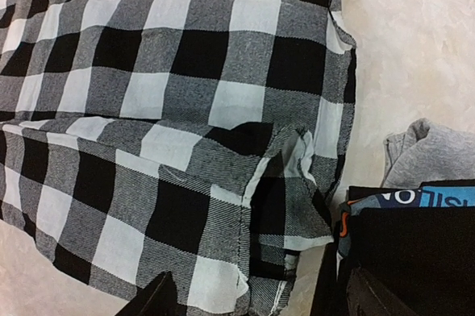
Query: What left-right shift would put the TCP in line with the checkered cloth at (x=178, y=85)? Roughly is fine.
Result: Left 6 cm.
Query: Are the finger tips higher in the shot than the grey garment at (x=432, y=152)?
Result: No.
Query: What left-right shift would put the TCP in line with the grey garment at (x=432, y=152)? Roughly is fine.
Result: Right 11 cm.
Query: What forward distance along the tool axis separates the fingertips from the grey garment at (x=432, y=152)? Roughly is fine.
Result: 7 cm.
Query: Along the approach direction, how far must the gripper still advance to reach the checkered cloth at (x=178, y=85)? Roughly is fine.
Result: 14 cm.
